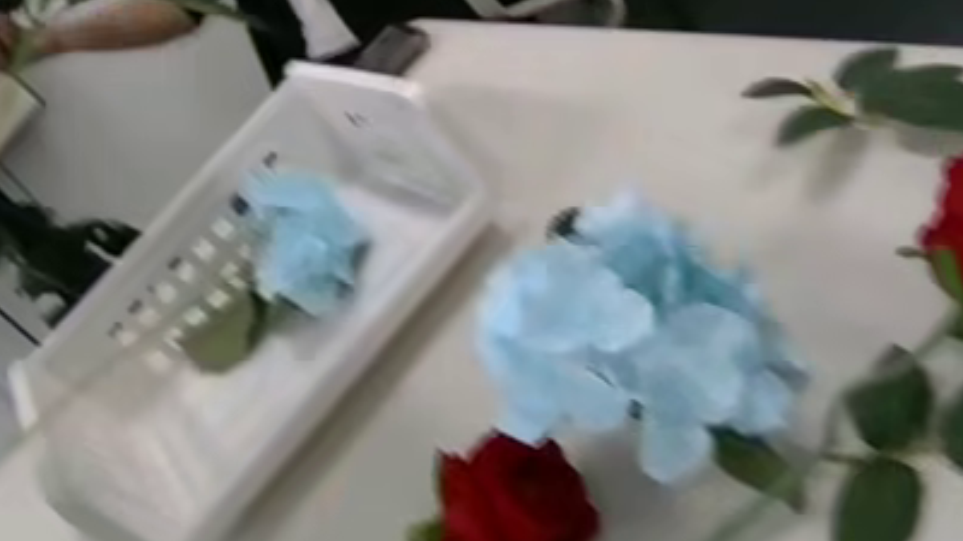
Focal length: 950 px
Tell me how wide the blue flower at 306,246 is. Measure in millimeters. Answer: About 86 millimetres.
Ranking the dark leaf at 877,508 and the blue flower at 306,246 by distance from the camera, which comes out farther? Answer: Farther: the blue flower
